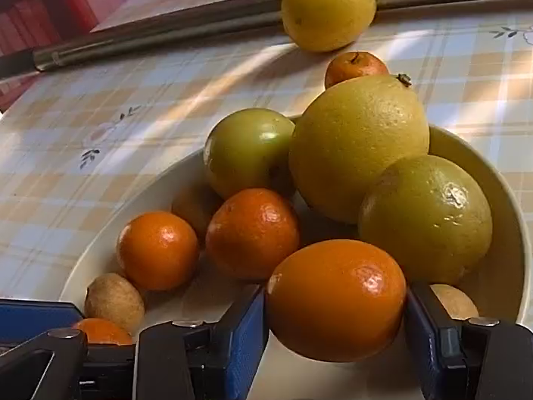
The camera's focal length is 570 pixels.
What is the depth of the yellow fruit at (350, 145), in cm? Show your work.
True size: about 6.1 cm
Edge pixels: (301, 194), (410, 86)
Size in pixels = sqrt((410 - 301)^2 + (194 - 86)^2) = 153 px
Depth = focal length * true size / size in pixels = 570 * 6.1 / 153 = 22.7 cm
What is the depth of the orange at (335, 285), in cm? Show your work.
True size: about 3.0 cm
Edge pixels: (329, 361), (340, 239)
Size in pixels = sqrt((340 - 329)^2 + (361 - 239)^2) = 122 px
Depth = focal length * true size / size in pixels = 570 * 3.0 / 122 = 14.0 cm
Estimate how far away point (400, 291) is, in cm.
13.4
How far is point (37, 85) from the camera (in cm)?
53.4
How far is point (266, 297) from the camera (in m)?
0.14
